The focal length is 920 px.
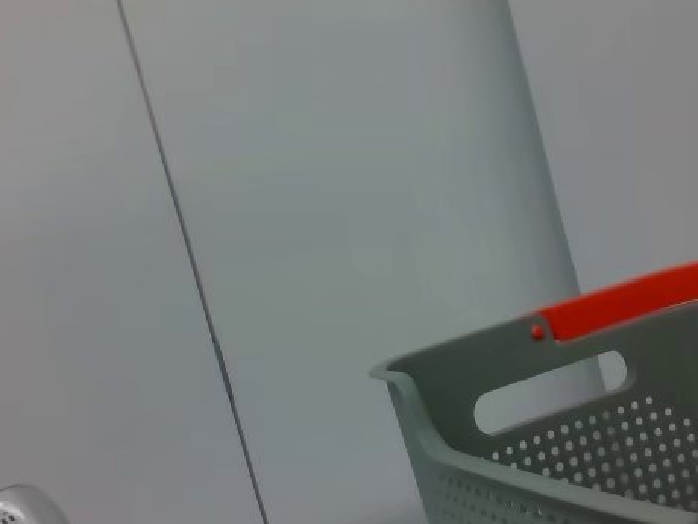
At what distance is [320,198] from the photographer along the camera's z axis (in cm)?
84.9

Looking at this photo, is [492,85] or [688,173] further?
[492,85]

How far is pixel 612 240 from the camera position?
83.4cm

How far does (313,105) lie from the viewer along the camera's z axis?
0.847m

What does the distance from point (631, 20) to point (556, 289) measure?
285mm

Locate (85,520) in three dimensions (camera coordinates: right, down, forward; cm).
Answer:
(-22.2, 21.7, 76.7)

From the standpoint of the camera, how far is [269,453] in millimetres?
824

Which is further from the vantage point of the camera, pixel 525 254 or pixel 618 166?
pixel 525 254

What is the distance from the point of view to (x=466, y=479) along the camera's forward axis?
1.365 ft

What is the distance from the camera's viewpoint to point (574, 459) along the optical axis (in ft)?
1.908

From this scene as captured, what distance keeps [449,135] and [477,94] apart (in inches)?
1.95

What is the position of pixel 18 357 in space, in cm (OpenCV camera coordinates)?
(-27.3, 7.9, 75.6)

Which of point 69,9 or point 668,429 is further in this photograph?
point 69,9

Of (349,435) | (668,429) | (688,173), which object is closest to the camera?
(668,429)

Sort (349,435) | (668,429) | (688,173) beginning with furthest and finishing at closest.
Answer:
1. (349,435)
2. (688,173)
3. (668,429)

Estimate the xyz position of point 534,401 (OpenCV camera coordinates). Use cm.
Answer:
(18.4, 13.9, 91.5)

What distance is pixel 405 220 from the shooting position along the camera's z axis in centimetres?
87.6

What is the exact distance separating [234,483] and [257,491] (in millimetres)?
22

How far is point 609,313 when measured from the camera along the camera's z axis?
23.39 inches

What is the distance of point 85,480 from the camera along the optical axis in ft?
2.523

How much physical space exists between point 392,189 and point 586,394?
0.962 ft

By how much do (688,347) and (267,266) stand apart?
37.6 cm

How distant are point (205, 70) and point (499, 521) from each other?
1.751 feet
